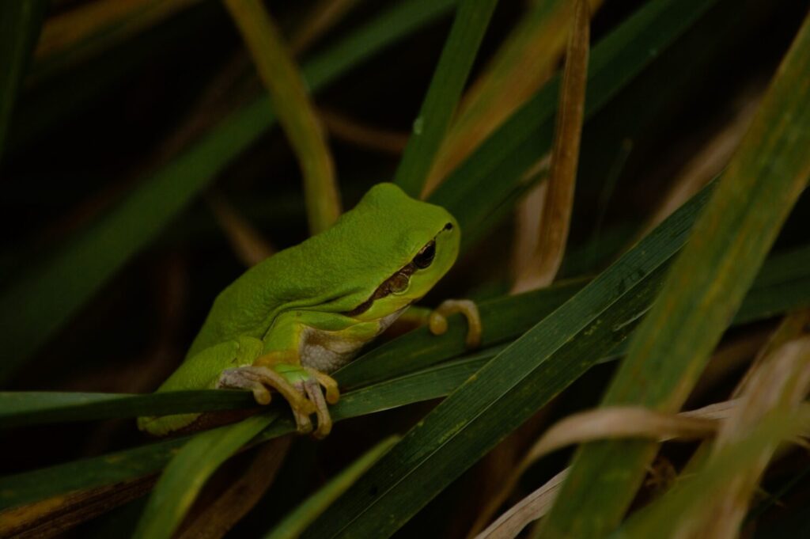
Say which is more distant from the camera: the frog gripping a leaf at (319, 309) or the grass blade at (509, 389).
The frog gripping a leaf
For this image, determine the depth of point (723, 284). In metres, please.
0.09 m
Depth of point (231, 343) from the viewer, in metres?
0.12 m
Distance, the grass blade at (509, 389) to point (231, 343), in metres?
0.03 m
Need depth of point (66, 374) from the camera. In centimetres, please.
15 cm
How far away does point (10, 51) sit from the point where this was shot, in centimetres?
12 cm
